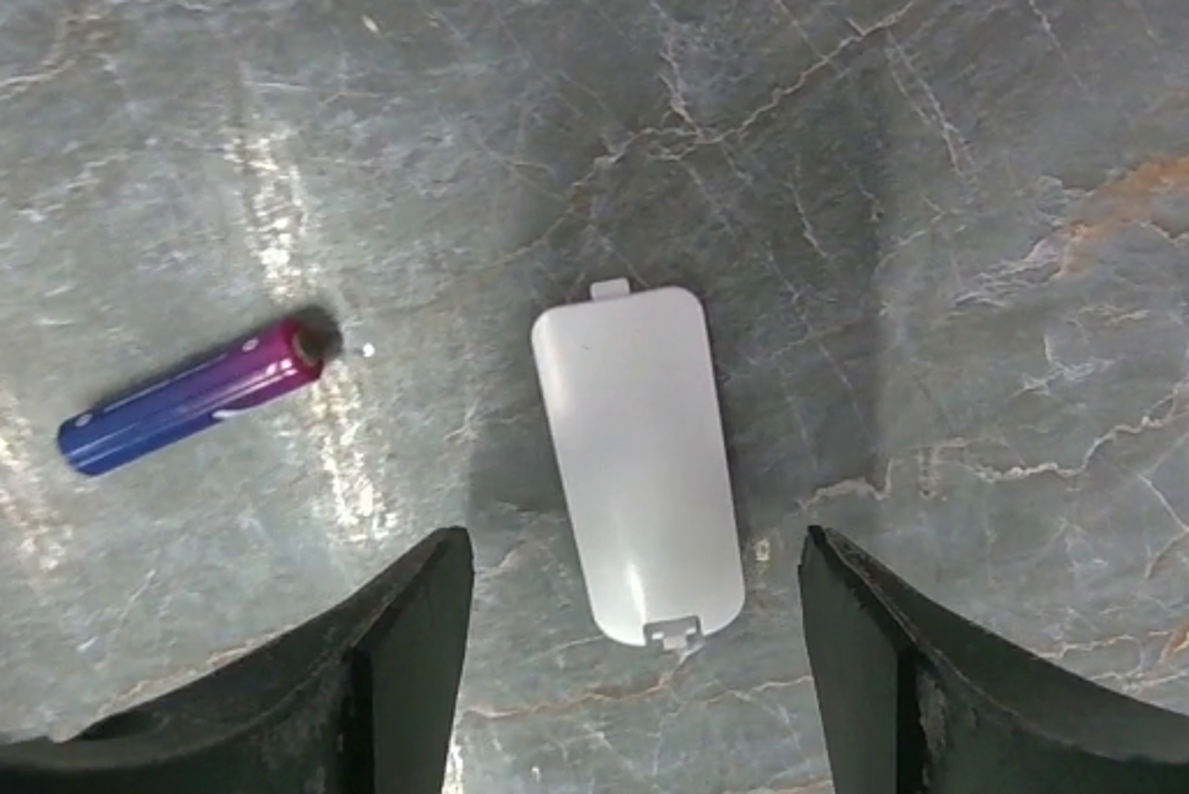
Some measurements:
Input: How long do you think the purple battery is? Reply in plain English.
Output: Judging from the image, the purple battery is about 4.5 centimeters long.
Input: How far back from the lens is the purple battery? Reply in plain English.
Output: The z-distance from the camera to the purple battery is 13.6 centimeters.
